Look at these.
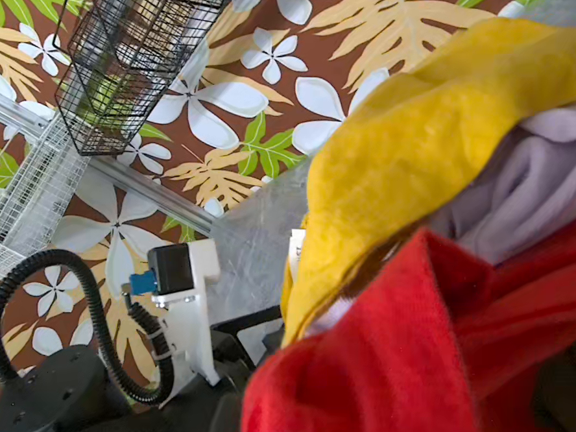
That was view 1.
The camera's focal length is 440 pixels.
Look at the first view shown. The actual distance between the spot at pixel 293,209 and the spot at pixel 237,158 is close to 20 cm.
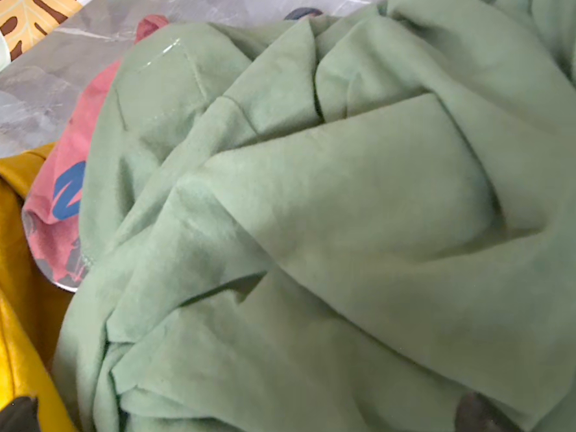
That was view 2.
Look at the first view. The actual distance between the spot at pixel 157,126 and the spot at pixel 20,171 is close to 28 cm.
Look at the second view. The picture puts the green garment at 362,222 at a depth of 13 cm.
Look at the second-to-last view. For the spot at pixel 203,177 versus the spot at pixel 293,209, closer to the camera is the spot at pixel 293,209.
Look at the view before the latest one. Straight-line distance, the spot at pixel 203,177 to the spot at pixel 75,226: 28 cm.
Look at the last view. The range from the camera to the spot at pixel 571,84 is 14 cm.
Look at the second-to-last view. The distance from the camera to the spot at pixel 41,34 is 67 cm.
